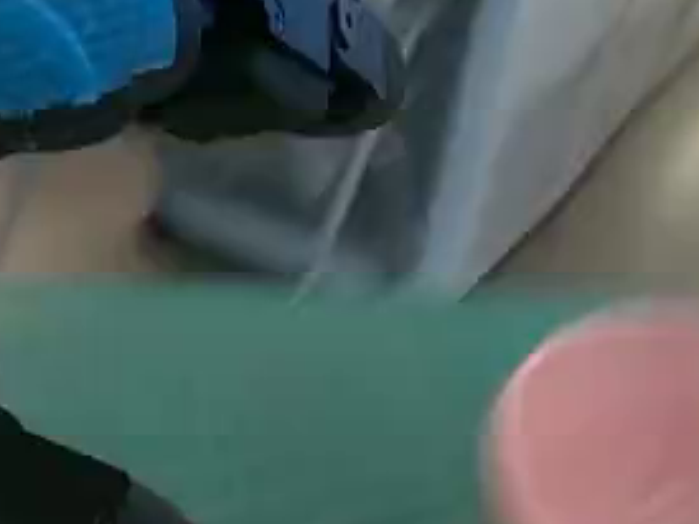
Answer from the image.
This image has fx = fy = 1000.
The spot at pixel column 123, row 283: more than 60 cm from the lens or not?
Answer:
No
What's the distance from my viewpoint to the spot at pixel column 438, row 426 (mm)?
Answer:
417
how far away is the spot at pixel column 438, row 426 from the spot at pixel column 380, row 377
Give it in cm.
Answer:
3.7
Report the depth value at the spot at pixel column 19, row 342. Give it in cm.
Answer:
41.2
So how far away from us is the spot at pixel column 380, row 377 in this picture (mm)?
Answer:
441
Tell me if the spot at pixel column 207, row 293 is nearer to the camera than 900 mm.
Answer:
Yes
